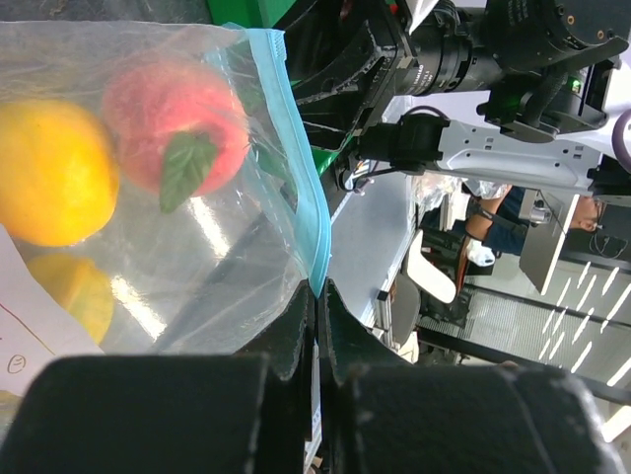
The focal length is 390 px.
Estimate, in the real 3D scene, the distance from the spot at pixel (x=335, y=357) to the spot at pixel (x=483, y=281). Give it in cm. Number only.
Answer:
442.4
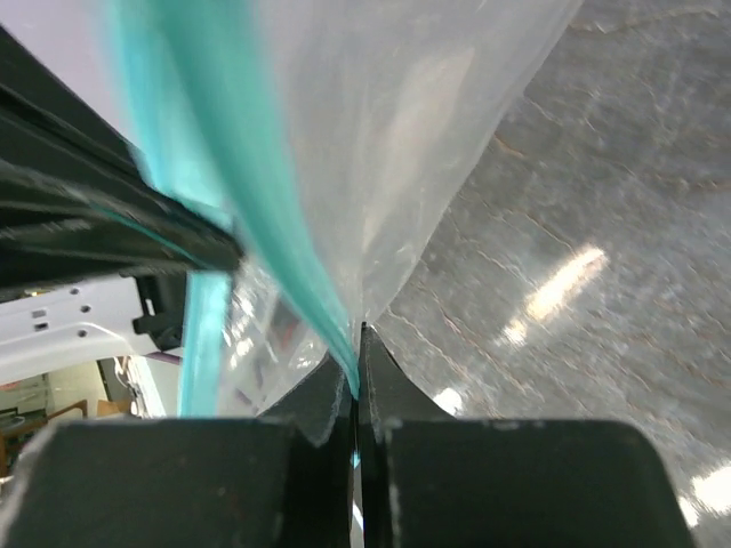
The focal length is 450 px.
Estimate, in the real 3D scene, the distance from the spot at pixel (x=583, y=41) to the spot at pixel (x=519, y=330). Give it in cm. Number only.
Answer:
17.1
